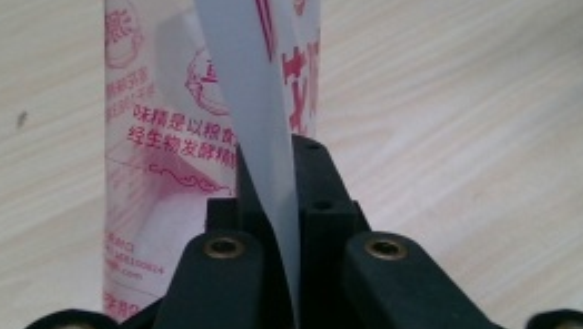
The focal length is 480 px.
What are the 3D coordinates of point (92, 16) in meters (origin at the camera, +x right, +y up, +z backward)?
(-0.159, 0.118, -0.373)

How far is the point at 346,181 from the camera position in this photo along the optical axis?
26.3 centimetres

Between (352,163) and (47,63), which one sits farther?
(47,63)

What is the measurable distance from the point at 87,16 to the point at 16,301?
0.787ft

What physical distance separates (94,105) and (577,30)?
0.32 m

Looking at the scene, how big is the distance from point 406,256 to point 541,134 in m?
0.24

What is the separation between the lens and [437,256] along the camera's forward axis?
234mm

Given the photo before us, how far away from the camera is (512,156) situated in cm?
26.8

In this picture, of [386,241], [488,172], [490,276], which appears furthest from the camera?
[488,172]

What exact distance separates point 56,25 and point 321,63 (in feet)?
0.70

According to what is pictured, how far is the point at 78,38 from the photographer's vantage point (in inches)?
14.03

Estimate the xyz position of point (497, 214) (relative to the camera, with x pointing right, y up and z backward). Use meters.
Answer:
(0.100, -0.025, -0.247)

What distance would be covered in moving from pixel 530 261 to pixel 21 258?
25.1 centimetres

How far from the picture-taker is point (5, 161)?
11.10 inches

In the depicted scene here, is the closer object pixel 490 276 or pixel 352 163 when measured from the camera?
pixel 490 276

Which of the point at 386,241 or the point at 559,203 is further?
the point at 559,203

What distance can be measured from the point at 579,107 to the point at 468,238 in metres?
0.11

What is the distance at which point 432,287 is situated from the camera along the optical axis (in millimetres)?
67

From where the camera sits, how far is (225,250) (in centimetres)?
7.7

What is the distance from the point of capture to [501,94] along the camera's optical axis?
0.976 feet

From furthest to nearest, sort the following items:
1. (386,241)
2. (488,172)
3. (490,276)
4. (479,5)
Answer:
(479,5) > (488,172) > (490,276) > (386,241)

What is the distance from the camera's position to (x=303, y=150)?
113 mm

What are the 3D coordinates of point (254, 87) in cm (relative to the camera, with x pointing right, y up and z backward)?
(-0.5, 1.1, -7.1)
